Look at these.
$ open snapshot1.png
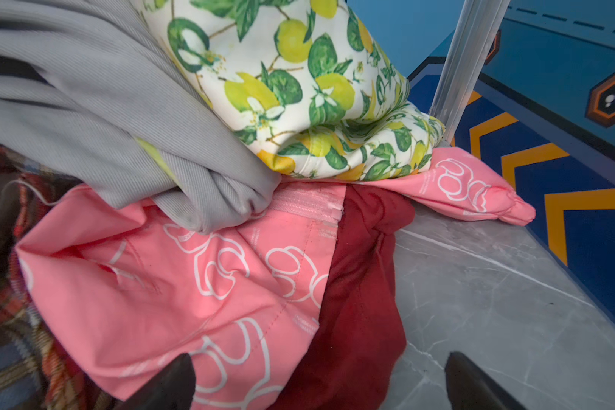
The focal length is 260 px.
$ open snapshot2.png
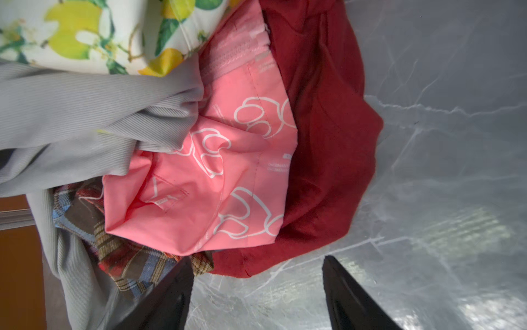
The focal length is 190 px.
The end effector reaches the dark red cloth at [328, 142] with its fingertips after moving 2in right, 2in up and 2in forward.
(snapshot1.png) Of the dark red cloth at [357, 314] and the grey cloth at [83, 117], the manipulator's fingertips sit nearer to the dark red cloth.
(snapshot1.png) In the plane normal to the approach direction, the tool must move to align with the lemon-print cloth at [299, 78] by 0in left and 4in up.
